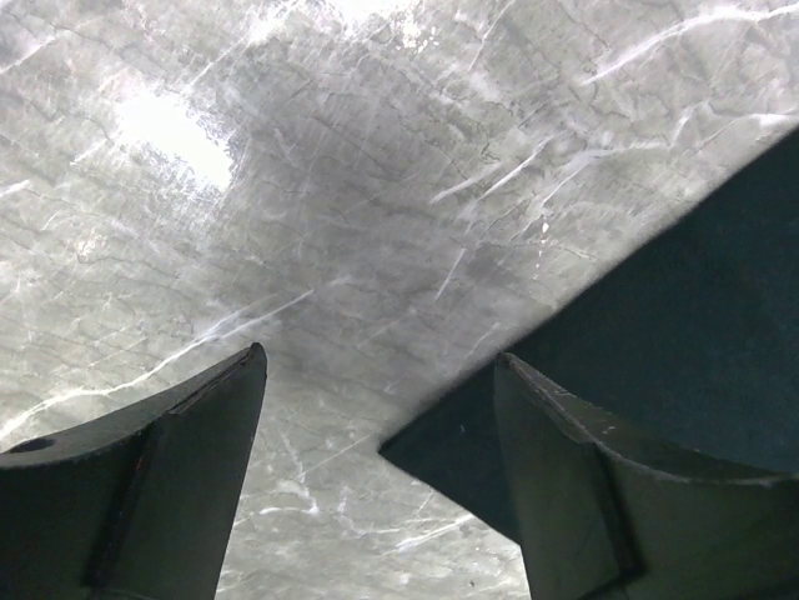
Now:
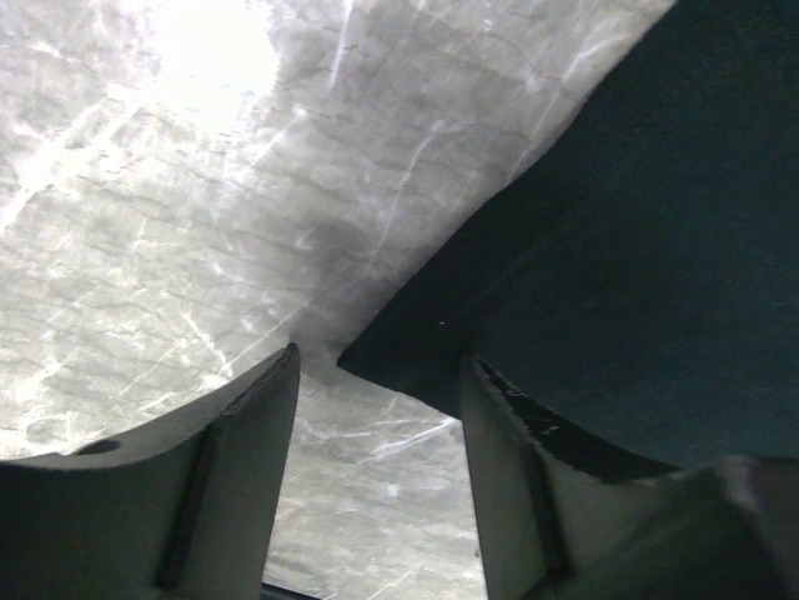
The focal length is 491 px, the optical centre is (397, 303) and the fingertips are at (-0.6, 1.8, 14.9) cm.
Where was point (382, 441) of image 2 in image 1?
[407, 536]
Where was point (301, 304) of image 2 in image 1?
[375, 430]
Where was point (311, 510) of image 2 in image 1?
[330, 598]
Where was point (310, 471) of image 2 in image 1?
[340, 563]
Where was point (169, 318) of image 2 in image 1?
[269, 436]
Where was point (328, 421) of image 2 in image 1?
[369, 520]
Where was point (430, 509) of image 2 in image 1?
[430, 594]
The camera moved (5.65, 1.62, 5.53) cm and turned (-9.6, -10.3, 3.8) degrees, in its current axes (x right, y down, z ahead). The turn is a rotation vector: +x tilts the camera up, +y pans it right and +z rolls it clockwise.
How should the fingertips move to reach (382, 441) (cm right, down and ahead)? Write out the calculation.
Same point in image 1: (407, 536)
Lens distortion: small
Corrected for the turn = (407, 536) rotated by (9.6, 10.3, -3.8) degrees = (506, 442)
Parallax in x = 506 - 382 = 124 px
Pixels from centre = 506 - 397 = 109 px
Depth = (focal length * move right - pixels from centre * move ahead) / parallax = (491 * 5.65 - 109 * 5.53) / 124 = (2774.15 - 602.77) / 124 = 2171.38 / 124 = 17.5 cm
Right of the camera = (x - centre x) * depth / focal length = (382 - 397) * 17.5 / 491 = -0.5 cm
Down from the camera = (y - centre y) * depth / focal length = (441 - 303) * 17.5 / 491 = 4.9 cm
Offset = (right, down, depth) - fingertips = (-0.5, 4.9, 17.5) - (-0.6, 1.8, 14.9) = (0.1, 3.1, 2.6) cm
If I closed now, would that point be between the fingertips? no
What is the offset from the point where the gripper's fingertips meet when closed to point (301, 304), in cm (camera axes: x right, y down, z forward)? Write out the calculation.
Same point in image 1: (375, 430)
Lens distortion: small
Corrected for the turn = (375, 430) rotated by (9.6, 10.3, -3.8) degrees = (469, 344)
Parallax in x = 469 - 301 = 168 px
Pixels from centre = 469 - 397 = 72 px
Depth = (focal length * move right - pixels from centre * move ahead) / parallax = (491 * 5.65 - 72 * 5.53) / 168 = (2774.15 - 398.16) / 168 = 2375.99 / 168 = 14.1 cm
Right of the camera = (x - centre x) * depth / focal length = (301 - 397) * 14.1 / 491 = -2.8 cm
Down from the camera = (y - centre y) * depth / focal length = (304 - 303) * 14.1 / 491 = 0.0 cm
Offset = (right, down, depth) - fingertips = (-2.8, 0.0, 14.1) - (-0.6, 1.8, 14.9) = (-2.2, -1.8, -0.8) cm
If I closed now, would that point be between the fingertips? maybe
